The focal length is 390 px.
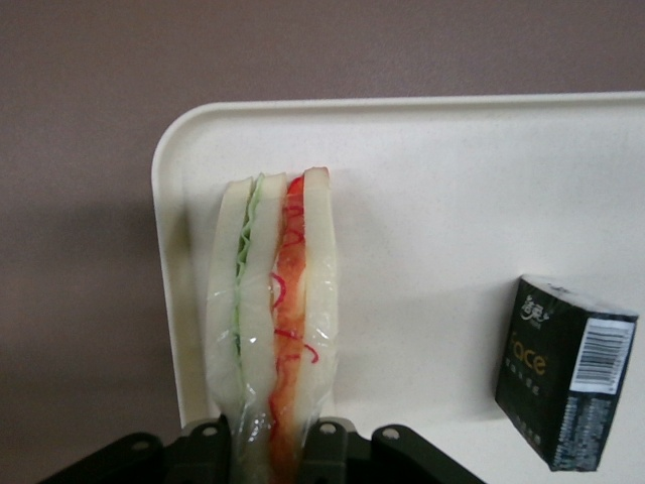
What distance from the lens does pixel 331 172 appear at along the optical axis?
190 mm

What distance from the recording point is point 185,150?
185 mm

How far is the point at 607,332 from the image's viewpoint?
0.15 m

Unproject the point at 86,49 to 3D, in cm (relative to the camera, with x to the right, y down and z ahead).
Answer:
(-11.0, -9.0, 17.8)

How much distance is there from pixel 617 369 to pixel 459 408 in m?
0.09

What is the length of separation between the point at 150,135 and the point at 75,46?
0.05m

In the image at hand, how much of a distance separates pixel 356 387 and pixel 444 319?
6.0 cm

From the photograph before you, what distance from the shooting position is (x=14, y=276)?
19.6 cm

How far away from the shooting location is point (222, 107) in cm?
18.0

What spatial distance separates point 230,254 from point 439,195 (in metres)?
0.11

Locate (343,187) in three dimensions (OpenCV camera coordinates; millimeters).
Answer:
(9, -29, 192)

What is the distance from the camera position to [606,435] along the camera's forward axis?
161 mm

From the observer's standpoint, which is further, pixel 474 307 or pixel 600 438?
pixel 474 307

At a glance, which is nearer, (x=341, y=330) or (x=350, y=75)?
(x=350, y=75)

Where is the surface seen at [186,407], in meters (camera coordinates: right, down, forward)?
(-0.072, 0.084, 0.204)

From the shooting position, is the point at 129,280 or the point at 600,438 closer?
the point at 600,438

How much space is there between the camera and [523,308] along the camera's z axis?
0.624 feet

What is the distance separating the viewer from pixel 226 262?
0.447ft

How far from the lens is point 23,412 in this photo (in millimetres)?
209

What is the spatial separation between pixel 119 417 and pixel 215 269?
5.36 inches

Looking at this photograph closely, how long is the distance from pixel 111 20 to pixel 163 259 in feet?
0.36
